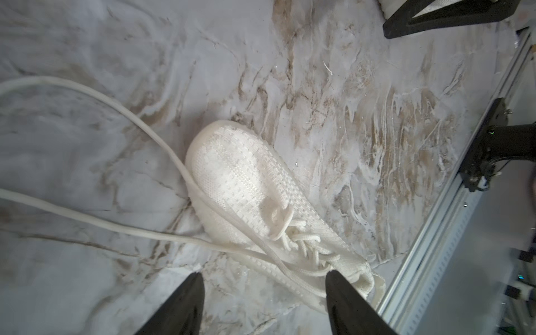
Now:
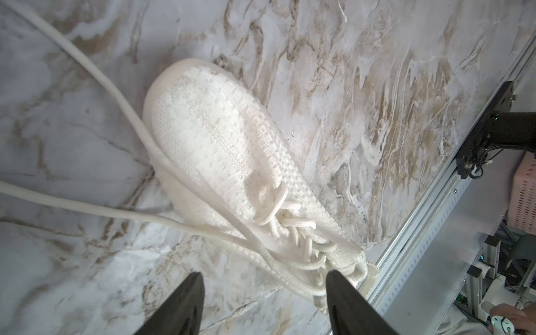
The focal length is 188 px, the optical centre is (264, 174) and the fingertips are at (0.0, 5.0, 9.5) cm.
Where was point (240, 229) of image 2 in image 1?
[258, 243]
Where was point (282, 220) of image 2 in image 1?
[291, 236]
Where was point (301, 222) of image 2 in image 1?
[307, 236]
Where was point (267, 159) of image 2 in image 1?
[275, 187]
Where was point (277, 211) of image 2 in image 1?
[287, 228]
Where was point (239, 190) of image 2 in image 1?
[256, 213]
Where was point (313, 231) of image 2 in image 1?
[318, 243]
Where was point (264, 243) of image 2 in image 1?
[278, 255]
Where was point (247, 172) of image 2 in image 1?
[261, 198]
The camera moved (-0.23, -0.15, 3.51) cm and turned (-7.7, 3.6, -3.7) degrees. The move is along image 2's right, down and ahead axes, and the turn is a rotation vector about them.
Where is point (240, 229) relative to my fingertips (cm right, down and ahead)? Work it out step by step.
In image 1: (258, 243)
Lens distortion: small, but non-square pixels can throw off triangulation
Depth by eye ≈ 11.3 cm
Right of the camera ≈ -1.5 cm
Down from the camera ≈ 3.1 cm
Offset = (right, down, depth) - fingertips = (-1.5, 3.1, 11.3) - (0.0, 5.0, 9.5) = (-1.5, -1.9, 1.8) cm
Between the fingers? no
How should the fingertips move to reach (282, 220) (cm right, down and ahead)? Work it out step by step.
In image 1: (291, 236)
Lens distortion: small, but non-square pixels can throw off triangulation
Depth by eye ≈ 12.8 cm
Right of the camera = (x - centre x) * depth / focal length = (282 - 264) * 12.8 / 188 = 1.2 cm
Down from the camera = (y - centre y) * depth / focal length = (220 - 174) * 12.8 / 188 = 3.1 cm
Offset = (right, down, depth) - fingertips = (1.2, 3.1, 12.8) - (0.0, 5.0, 9.5) = (1.2, -1.9, 3.3) cm
Between the fingers? no
